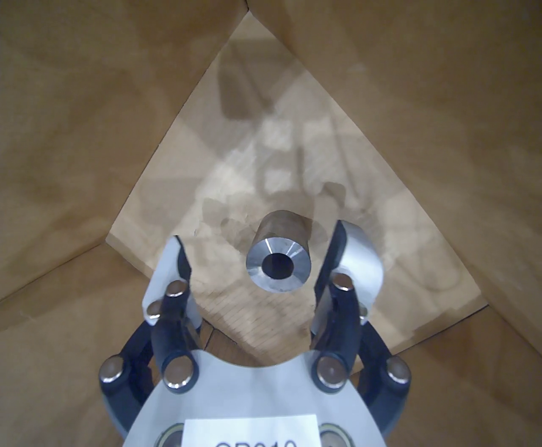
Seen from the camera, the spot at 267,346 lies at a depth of 8.6 inches.
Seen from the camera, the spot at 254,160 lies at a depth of 5.8 inches.
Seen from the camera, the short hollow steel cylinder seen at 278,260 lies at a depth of 4.9 inches.
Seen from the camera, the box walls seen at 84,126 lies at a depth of 3.3 inches.
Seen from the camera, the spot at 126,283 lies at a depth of 7.3 inches.
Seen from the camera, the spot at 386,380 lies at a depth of 2.6 inches.
